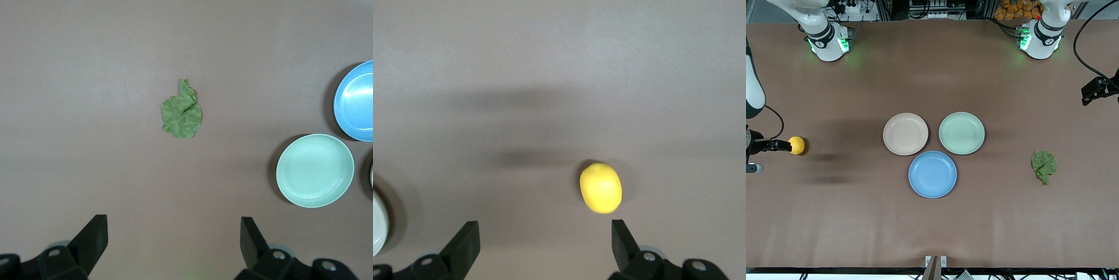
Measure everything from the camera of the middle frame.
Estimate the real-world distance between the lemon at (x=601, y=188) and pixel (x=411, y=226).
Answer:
approx. 35.5cm
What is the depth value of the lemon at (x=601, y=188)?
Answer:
approx. 31.7cm
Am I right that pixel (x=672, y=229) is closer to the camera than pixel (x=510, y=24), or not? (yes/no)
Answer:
no
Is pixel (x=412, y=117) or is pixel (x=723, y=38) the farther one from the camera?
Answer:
pixel (x=412, y=117)
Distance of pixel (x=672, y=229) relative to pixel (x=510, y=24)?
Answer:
approx. 41.8cm
